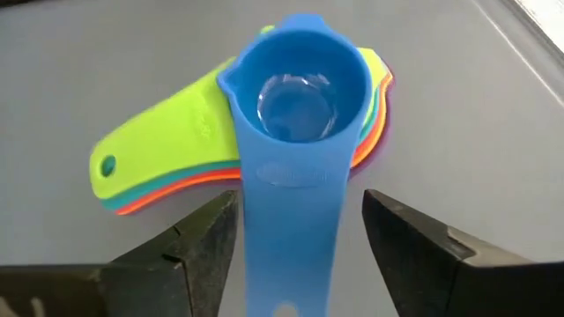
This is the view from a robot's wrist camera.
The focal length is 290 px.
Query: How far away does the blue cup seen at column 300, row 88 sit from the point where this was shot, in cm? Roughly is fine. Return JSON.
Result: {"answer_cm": 15}
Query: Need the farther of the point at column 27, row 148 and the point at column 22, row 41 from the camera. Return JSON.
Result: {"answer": "point at column 22, row 41"}
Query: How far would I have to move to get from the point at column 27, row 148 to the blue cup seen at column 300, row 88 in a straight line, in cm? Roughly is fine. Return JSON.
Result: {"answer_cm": 19}
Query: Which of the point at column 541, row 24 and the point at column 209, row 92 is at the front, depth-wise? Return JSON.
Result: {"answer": "point at column 209, row 92"}
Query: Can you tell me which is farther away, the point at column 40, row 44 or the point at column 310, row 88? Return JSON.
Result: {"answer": "point at column 40, row 44"}
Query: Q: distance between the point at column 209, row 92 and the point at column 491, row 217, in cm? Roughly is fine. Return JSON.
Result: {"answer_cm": 17}
